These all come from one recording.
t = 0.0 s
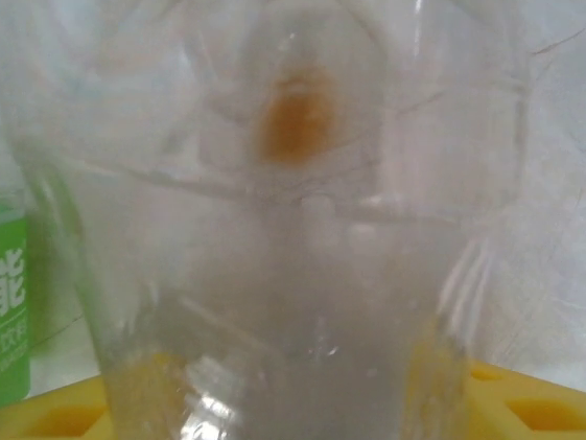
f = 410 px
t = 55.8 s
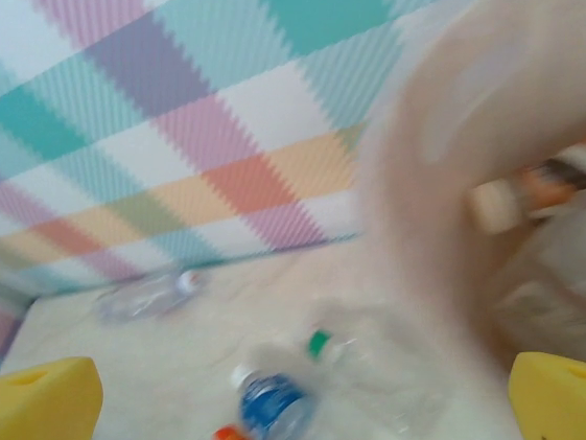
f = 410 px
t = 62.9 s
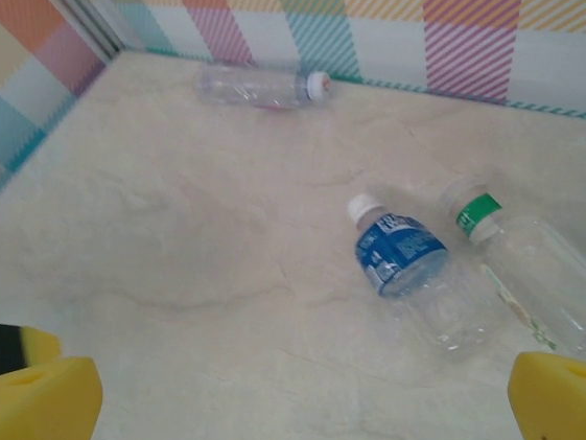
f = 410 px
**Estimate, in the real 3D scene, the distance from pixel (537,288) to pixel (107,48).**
Pixel (537,288) and pixel (107,48) sit about 0.79 m from each other.

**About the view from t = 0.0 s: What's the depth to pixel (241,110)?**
From where the picture was taken, pixel (241,110) is about 0.10 m away.

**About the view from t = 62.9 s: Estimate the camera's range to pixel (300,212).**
Seen from the camera, pixel (300,212) lies at a depth of 0.44 m.

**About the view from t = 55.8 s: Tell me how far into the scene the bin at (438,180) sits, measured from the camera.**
Judging by eye, the bin at (438,180) is 0.23 m from the camera.

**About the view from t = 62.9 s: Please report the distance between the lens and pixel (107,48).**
From where the picture was taken, pixel (107,48) is about 0.76 m away.

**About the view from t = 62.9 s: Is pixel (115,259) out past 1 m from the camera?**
no

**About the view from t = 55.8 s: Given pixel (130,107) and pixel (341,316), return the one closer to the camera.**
Between pixel (130,107) and pixel (341,316), the lens is nearest to pixel (130,107).

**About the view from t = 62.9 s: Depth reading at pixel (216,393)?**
The image puts pixel (216,393) at a depth of 0.37 m.

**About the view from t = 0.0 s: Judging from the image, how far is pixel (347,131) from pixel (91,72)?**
distance from pixel (347,131) to pixel (91,72) is roughly 0.06 m

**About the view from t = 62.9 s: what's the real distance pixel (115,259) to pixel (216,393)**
The real-world distance between pixel (115,259) and pixel (216,393) is approximately 0.22 m.

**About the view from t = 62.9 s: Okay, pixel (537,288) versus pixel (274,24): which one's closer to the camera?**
Comparing how far pixel (537,288) and pixel (274,24) are from the camera, the nearer is pixel (537,288).

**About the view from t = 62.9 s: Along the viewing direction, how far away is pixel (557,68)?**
The distance from the camera to pixel (557,68) is 0.38 m.

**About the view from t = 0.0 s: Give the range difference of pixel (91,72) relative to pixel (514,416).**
The depth of pixel (91,72) minus the depth of pixel (514,416) comes out to 0.04 m.

